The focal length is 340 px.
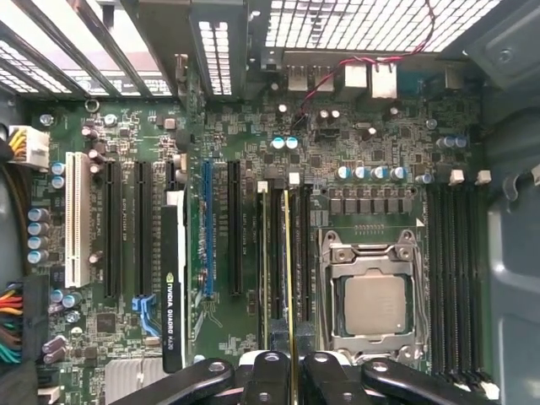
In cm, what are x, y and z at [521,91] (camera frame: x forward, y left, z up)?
(20.5, -15.7, 7.2)

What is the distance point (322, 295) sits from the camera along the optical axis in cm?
23.3

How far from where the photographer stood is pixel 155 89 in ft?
0.70

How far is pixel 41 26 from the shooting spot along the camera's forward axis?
14.1 centimetres

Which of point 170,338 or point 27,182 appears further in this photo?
point 27,182

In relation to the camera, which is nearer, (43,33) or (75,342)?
(43,33)

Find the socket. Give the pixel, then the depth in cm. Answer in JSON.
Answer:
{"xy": [371, 296], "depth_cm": 23.1}

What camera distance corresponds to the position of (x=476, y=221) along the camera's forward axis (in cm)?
24.5

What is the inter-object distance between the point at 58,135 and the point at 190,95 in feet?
0.40

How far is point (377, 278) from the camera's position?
0.761ft

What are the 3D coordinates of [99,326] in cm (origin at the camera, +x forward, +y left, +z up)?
(22.1, 11.3, -7.9)

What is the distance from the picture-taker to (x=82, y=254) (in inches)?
8.32

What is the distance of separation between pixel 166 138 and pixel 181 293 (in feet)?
0.38

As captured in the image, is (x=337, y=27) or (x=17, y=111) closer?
(x=337, y=27)

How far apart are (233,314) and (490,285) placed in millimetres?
189

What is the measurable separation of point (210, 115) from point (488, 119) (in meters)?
0.20

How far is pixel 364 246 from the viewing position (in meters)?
0.23

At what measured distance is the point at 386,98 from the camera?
21.5 cm
